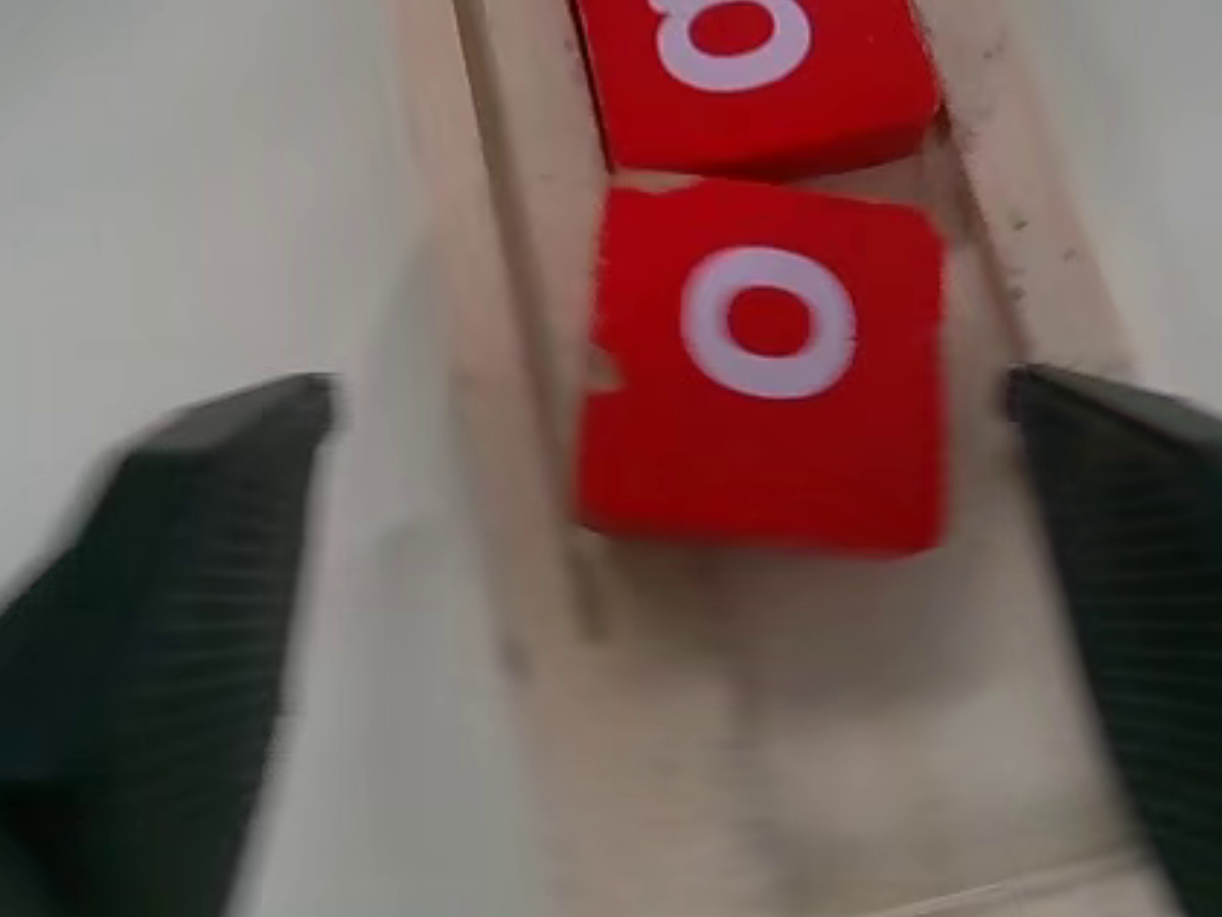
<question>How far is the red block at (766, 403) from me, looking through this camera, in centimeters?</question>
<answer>approximately 9.4 cm</answer>
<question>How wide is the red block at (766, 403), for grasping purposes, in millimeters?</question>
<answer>approximately 28 mm</answer>
